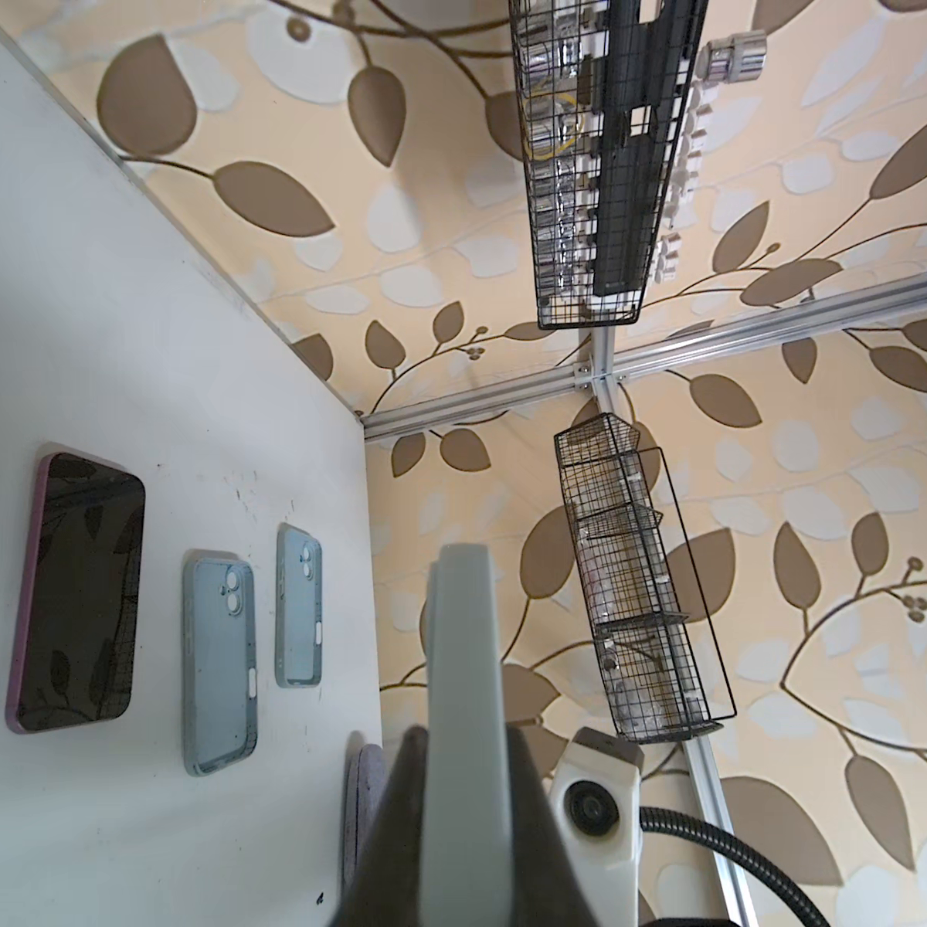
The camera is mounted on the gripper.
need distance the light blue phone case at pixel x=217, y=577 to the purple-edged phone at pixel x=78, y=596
13.3 cm

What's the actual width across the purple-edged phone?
6.7 cm

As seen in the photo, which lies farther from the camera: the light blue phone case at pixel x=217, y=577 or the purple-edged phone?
The light blue phone case

